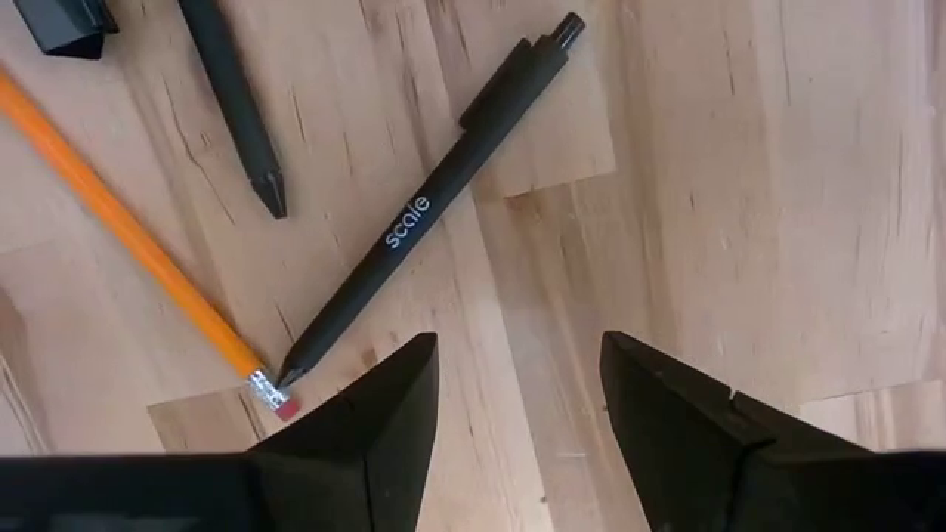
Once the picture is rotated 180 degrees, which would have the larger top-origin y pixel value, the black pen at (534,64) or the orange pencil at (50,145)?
the black pen
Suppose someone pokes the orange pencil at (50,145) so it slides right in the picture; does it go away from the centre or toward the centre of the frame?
toward the centre
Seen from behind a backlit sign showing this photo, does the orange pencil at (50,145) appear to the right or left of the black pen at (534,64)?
right
